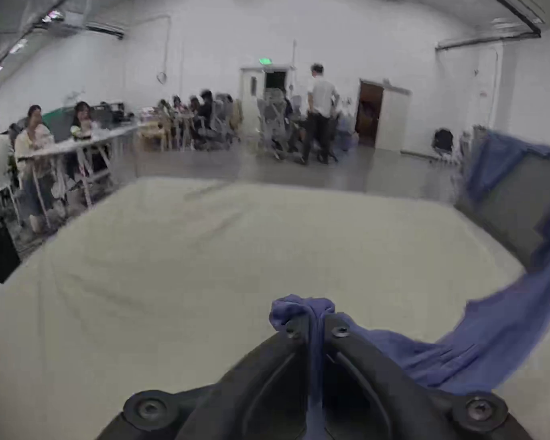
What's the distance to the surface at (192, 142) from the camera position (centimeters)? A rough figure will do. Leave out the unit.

454

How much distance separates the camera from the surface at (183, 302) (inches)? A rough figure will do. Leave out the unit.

19

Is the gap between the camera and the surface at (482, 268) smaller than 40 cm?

nope

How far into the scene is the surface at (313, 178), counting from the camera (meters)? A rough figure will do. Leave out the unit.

3.22

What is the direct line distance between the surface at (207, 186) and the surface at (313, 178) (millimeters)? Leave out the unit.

2310

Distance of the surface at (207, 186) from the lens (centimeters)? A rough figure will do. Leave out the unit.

114

